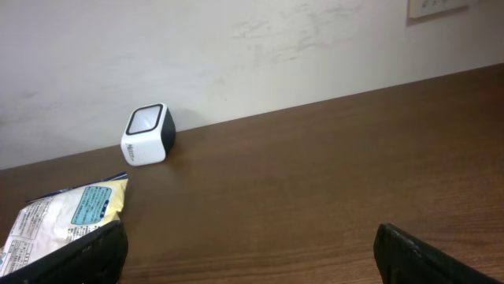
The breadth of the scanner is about 4.8 inches.
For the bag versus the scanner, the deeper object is the scanner.
